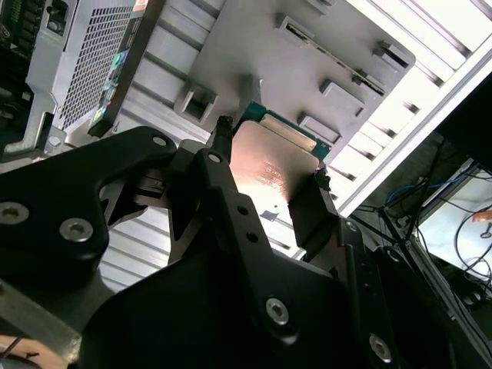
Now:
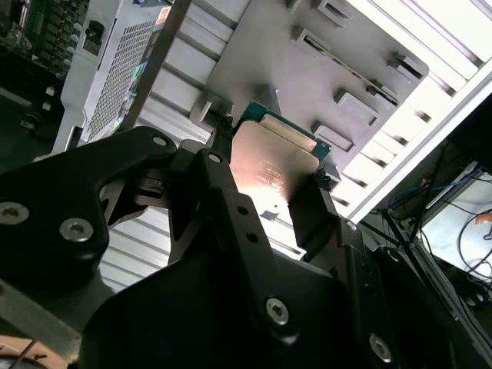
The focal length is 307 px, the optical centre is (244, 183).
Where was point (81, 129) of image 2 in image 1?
[52, 115]
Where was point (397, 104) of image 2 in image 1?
[383, 94]
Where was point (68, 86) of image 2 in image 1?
[33, 68]
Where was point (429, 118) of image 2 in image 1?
[417, 109]
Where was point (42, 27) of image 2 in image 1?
[20, 14]
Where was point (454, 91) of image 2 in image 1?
[442, 82]
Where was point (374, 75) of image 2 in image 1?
[360, 64]
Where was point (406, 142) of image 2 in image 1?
[394, 134]
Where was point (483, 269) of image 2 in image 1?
[481, 267]
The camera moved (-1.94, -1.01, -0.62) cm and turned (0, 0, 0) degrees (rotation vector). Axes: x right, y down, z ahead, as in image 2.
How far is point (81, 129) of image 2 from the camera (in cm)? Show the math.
Match in image 1: (52, 115)
Lens distortion: small
With the camera's turn undone = (52, 115) rotated by (0, 0, 0) degrees = (52, 115)
Parallax in x = 52 - 81 = -29 px
Pixels from centre = 52 - 244 = -192 px
Depth = (focal length * move right - pixels from centre * move ahead) / parallax = (307 * (-1.94) - (-192) * (-0.62)) / (-29) = (-595.58 - 119.04) / (-29) = -714.62 / (-29) = 24.6 cm
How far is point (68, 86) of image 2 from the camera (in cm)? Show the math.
Match in image 1: (33, 68)
Lens distortion: small
With the camera's turn undone = (33, 68) rotated by (0, 0, 0) degrees = (33, 68)
Parallax in x = 33 - 68 = -35 px
Pixels from centre = 33 - 244 = -211 px
Depth = (focal length * move right - pixels from centre * move ahead) / parallax = (307 * (-1.94) - (-211) * (-0.62)) / (-35) = (-595.58 - 130.82) / (-35) = -726.4 / (-35) = 20.8 cm
